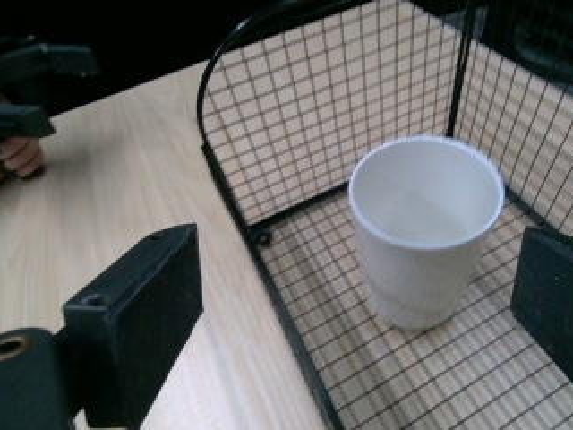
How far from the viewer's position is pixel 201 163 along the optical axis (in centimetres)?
39.5

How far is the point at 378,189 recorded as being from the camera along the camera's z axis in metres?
0.22

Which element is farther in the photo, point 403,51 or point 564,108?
point 403,51

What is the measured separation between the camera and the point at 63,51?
14.63 inches

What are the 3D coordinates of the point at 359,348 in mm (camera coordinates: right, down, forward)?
(47, 87, 249)

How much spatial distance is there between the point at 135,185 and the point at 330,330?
0.24 m

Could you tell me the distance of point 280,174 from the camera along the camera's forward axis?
1.183ft

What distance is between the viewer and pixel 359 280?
11.00 inches

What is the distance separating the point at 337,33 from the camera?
0.51 m

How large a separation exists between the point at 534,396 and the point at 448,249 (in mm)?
126

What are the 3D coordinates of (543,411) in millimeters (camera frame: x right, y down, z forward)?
(145, 111, 207)

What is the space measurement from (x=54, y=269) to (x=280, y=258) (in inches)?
7.68

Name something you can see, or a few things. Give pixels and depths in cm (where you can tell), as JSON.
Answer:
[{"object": "black wire basket", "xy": [298, 115]}, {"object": "white cup", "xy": [423, 223], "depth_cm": 24.3}]

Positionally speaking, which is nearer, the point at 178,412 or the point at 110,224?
the point at 178,412

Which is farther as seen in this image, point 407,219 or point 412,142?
point 407,219

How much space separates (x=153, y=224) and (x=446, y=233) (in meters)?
0.25

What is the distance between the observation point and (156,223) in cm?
35.5

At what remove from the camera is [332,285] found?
28.1 cm
